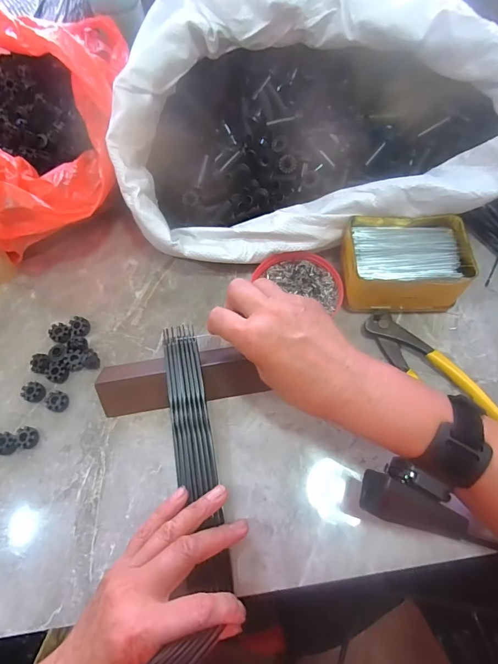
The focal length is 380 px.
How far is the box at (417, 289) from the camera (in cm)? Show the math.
Edge pixels: (341, 263), (476, 263)
Real span: about 13.5 cm
Span in the image = 476 - 341 = 135 px
Distance from the camera = focal length * real span / span in the image = 380 * 13.5 / 135 = 38.0 cm
